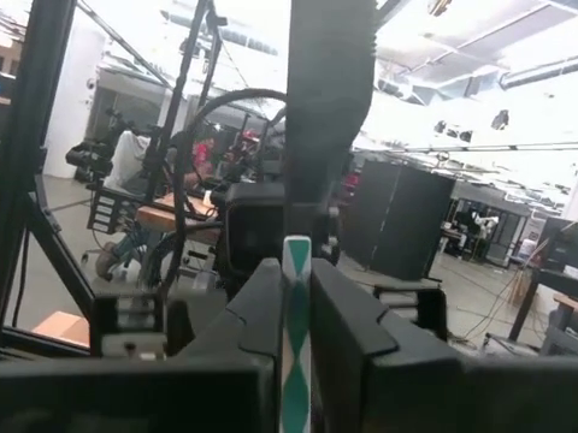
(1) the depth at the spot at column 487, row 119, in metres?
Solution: Around 5.27 m.
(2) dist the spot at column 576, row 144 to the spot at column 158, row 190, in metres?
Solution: Around 4.60 m.
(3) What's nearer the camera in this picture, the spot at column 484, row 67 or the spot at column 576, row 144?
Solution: The spot at column 576, row 144.
